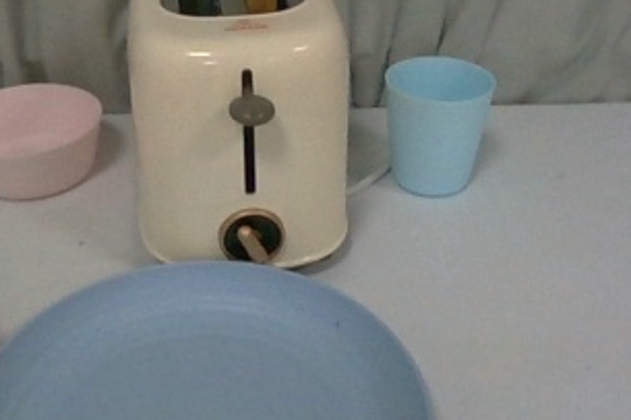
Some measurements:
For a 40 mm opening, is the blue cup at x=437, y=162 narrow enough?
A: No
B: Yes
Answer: A
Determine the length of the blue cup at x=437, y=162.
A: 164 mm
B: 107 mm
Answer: B
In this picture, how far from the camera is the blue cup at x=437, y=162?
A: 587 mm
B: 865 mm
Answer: A
